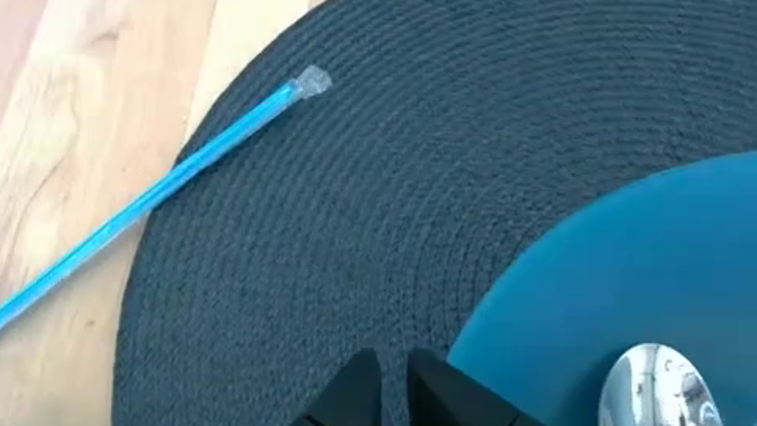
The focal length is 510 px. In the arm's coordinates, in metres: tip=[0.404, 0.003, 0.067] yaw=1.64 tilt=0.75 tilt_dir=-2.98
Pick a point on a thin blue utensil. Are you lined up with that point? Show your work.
Thin blue utensil: pixel (311, 83)
Spot straight below the gripper: (388, 410)
Error right in the picture ≈ -0.028 m
Error up in the picture ≈ 0.131 m
Picture right, in the arm's axes = (cos(yaw), sin(yaw)) = (cos(1.64), sin(1.64)) = (-0.069, 0.998)
Picture up, in the arm's axes = (-sin(yaw), cos(yaw)) = (-0.998, -0.069)
Move = error right · picture right + error up · picture up = -0.028 · (-0.069, 0.998) + 0.131 · (-0.998, -0.069) = (-0.129, -0.037) m
Goal = tip + move = (0.404, 0.003) + (-0.129, -0.037) = (0.275, -0.034) m
Length of the move = √((-0.129)² + (-0.037)²) = 0.134 m
Lined up (within 0.02 m)? 0.134 ≥ 0.02, so no
